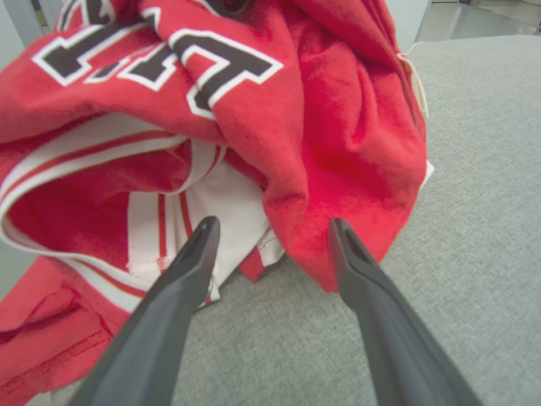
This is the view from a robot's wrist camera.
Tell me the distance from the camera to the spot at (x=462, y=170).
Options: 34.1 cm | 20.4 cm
20.4 cm

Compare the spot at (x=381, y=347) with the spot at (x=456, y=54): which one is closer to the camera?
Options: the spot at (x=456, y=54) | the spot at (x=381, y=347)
the spot at (x=381, y=347)

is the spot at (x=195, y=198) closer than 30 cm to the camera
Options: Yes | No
Yes

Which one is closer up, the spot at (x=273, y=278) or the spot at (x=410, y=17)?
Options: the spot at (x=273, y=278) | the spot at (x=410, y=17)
the spot at (x=273, y=278)

